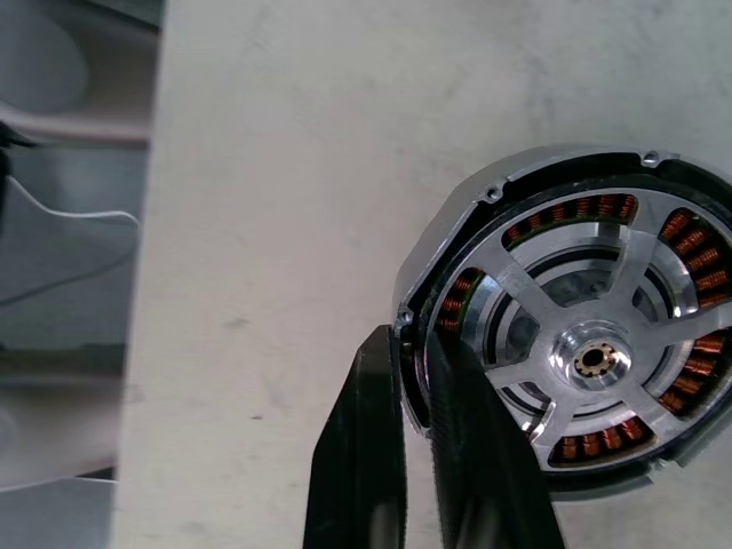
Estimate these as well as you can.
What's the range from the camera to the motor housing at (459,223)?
It's roughly 9cm from the lens.
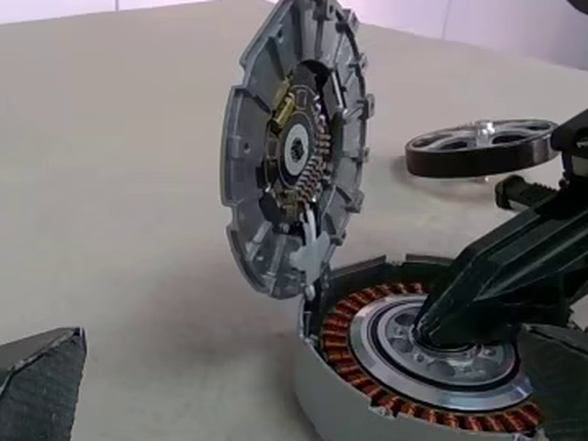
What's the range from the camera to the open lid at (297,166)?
It's roughly 17cm from the lens.
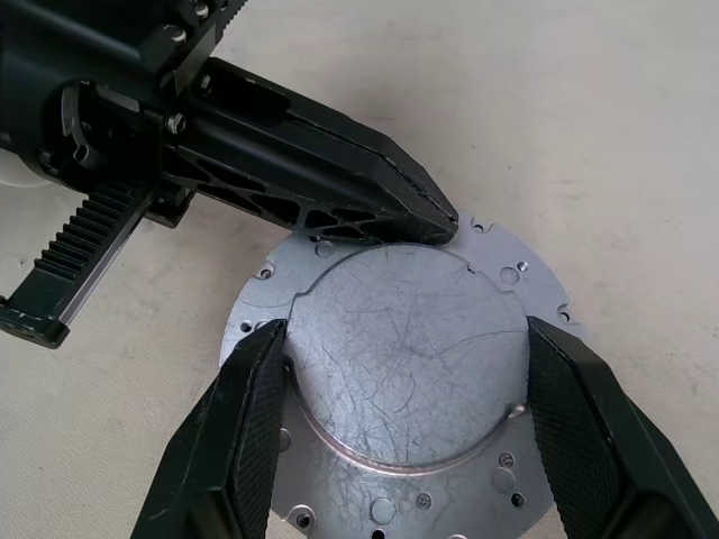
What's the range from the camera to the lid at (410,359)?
It's roughly 10cm from the lens.
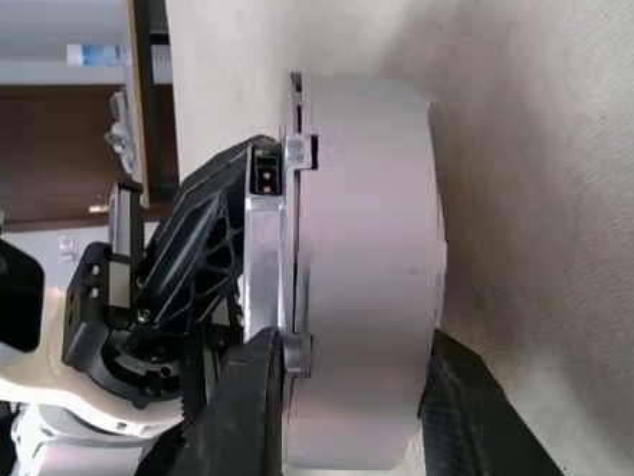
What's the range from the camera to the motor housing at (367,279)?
It's roughly 9cm from the lens.
